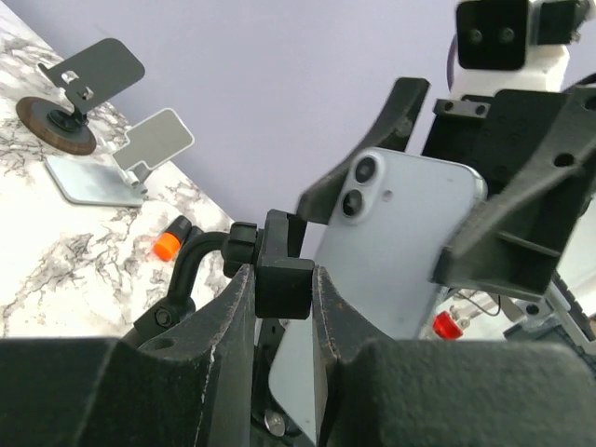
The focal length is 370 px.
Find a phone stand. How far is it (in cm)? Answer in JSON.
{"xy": [91, 76], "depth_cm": 43.7}
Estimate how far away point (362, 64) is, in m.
0.620
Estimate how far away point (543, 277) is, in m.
0.169
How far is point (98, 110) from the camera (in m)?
0.575
